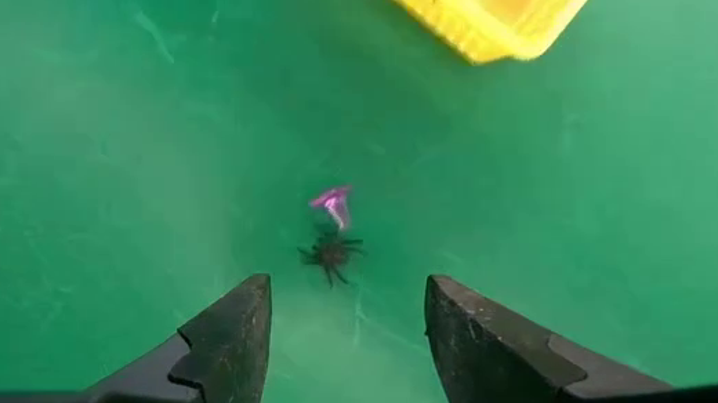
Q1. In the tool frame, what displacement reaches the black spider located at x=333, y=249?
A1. Left 0.2 cm, down 3.9 cm and forward 12.0 cm

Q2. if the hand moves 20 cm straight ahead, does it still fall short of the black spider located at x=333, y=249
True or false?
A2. False

